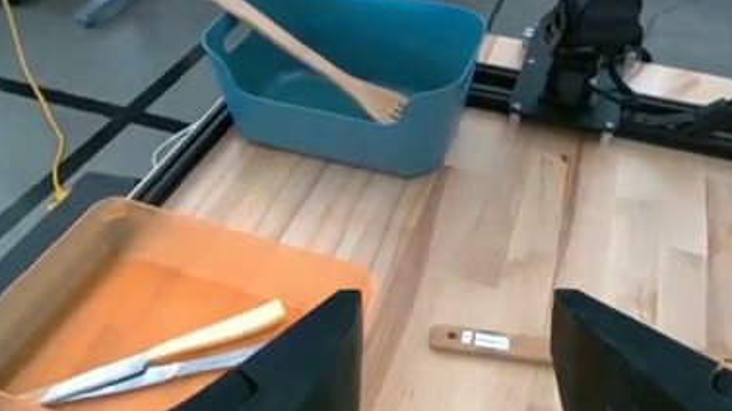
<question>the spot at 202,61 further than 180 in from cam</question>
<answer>Nope</answer>
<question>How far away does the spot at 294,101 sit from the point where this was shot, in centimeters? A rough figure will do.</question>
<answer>77 cm</answer>
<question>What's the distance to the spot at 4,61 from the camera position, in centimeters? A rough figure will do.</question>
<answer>246 cm</answer>
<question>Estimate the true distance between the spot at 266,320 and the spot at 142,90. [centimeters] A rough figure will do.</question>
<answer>200 cm</answer>
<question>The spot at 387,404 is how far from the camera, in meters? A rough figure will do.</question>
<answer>0.48 m</answer>
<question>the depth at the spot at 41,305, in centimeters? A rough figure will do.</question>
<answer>51 cm</answer>
